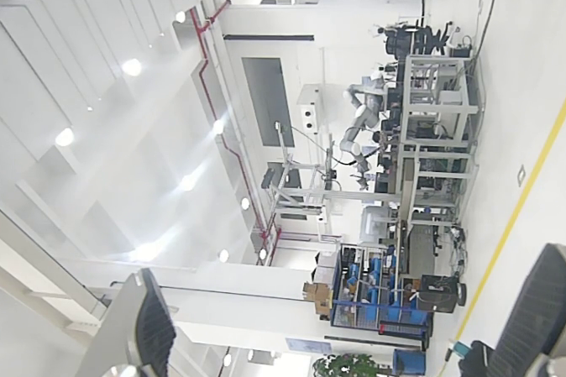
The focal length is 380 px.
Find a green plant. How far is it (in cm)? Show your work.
Pixel: (349, 366)
Edges: (312, 372), (386, 367)
Size in pixels = sqrt((386 - 312)^2 + (372 - 367)^2) = 74 px
Physical size ≈ 122.2 cm
Distance from the camera = focal length * physical size / size in pixels = 380 * 122.2 / 74 = 627.5 cm
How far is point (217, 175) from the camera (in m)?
7.691
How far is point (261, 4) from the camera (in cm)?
792.0
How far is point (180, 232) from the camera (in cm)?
692.0
